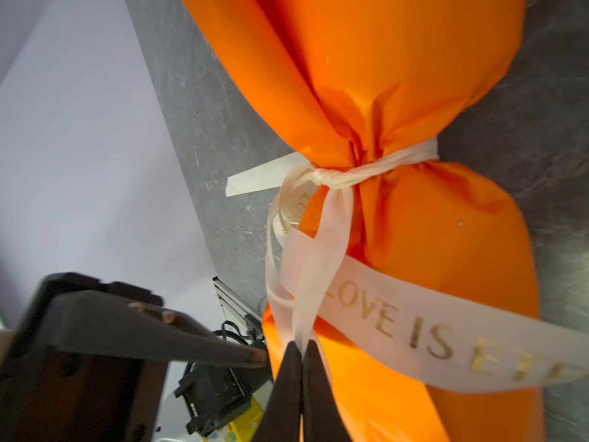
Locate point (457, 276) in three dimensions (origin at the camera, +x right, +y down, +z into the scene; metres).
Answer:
(0.051, 0.016, 0.076)

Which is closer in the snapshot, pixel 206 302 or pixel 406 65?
pixel 406 65

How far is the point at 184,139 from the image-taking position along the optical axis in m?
0.489

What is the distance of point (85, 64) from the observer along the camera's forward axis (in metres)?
0.518

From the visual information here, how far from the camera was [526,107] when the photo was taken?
0.304 feet

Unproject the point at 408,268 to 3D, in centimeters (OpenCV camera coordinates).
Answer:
(3.7, 1.4, 8.1)

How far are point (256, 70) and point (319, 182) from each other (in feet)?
0.178

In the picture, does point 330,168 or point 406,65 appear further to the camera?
point 330,168

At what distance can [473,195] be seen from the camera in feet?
0.266

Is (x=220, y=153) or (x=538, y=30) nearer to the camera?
(x=538, y=30)

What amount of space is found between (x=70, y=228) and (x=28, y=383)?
1.858ft

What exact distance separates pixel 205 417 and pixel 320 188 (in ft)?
1.185

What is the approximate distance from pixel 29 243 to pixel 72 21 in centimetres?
42.5

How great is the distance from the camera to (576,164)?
3.44 inches

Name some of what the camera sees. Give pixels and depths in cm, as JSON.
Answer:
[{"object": "cream ribbon", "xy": [440, 329], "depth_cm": 7.5}]

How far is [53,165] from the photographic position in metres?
0.508

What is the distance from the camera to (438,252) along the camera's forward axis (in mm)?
78

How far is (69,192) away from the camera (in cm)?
52.5
